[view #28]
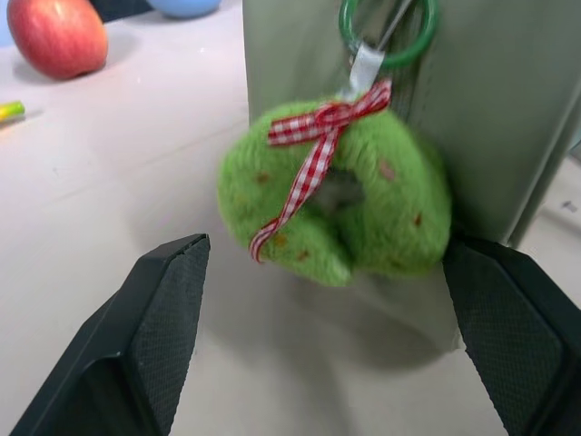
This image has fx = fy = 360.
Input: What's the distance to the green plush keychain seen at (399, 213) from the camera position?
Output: 8.3 cm
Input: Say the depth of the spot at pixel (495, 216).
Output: 8.6 cm
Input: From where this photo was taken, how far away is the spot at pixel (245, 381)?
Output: 13.6 cm
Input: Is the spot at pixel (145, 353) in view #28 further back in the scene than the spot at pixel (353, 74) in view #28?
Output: no
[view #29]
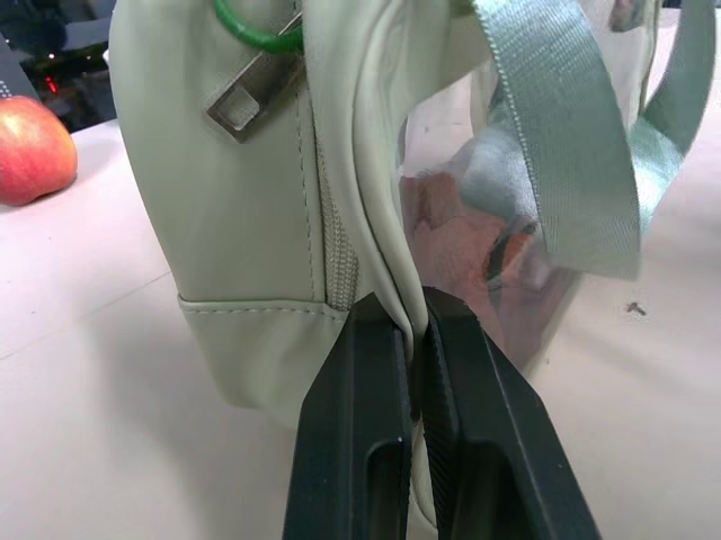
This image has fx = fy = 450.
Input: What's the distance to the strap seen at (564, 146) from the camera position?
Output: 9.7 cm
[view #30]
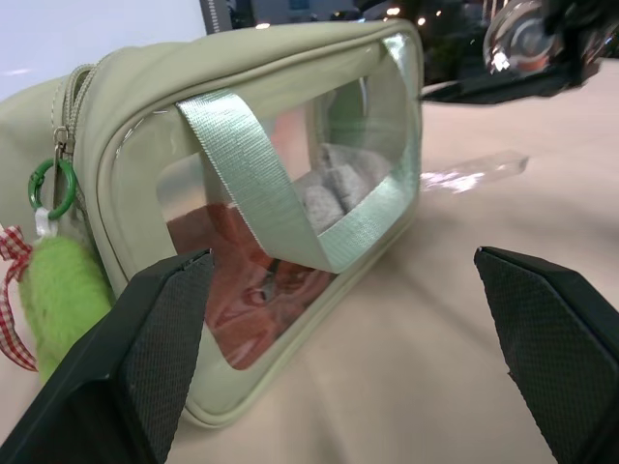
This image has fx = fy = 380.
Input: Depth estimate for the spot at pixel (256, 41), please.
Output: 15.9 cm
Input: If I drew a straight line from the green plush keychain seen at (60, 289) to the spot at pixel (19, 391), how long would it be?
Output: 13.1 cm
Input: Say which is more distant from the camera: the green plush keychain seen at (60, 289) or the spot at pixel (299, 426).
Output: the spot at pixel (299, 426)
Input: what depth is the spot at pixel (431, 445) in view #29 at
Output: 6.8 cm
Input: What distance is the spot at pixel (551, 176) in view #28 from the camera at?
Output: 7.6 cm
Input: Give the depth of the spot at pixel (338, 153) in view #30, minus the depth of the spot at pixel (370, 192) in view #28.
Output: 16.8 cm
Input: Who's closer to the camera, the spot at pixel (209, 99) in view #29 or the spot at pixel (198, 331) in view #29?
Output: the spot at pixel (209, 99) in view #29
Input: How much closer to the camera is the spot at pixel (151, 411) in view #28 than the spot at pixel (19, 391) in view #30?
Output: 14.2 cm
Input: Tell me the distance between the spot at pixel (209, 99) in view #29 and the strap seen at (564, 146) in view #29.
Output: 7.9 cm
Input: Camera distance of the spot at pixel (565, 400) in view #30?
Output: 6.6 cm
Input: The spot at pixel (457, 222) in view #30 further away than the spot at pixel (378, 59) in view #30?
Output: yes
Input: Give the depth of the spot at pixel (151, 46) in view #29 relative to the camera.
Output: 9.5 cm
